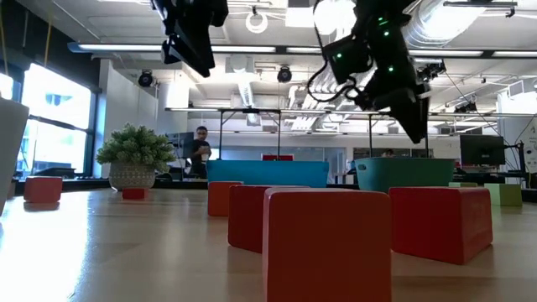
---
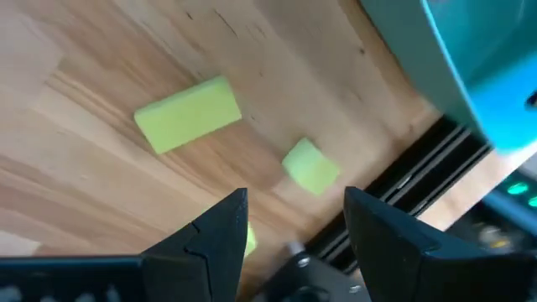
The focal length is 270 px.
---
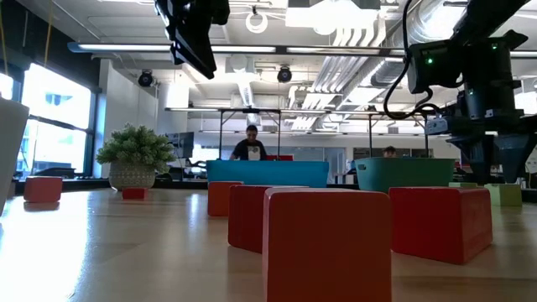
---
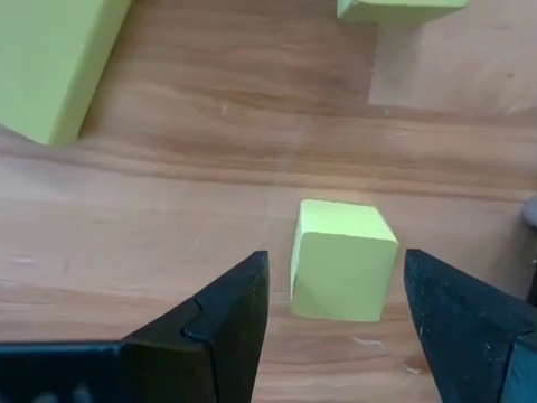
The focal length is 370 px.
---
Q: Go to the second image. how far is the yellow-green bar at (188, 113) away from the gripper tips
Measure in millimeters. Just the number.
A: 98
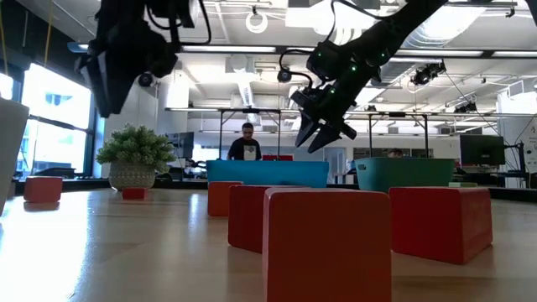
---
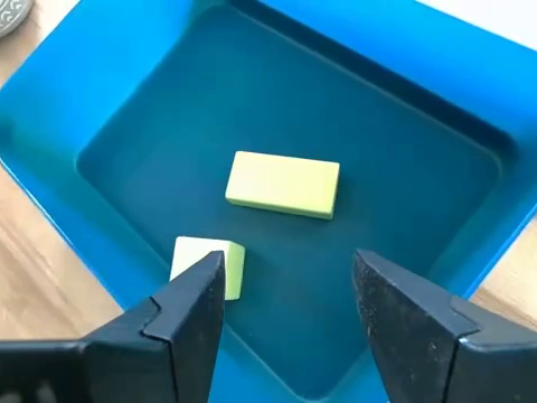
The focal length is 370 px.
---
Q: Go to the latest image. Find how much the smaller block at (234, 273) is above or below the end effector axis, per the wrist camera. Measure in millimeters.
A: down 51
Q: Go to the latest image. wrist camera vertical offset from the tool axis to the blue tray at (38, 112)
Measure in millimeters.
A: up 29
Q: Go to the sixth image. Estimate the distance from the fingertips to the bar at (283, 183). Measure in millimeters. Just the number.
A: 98
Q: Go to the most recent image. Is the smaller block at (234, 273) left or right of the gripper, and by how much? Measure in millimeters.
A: left 23
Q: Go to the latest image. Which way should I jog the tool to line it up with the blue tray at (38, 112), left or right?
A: left
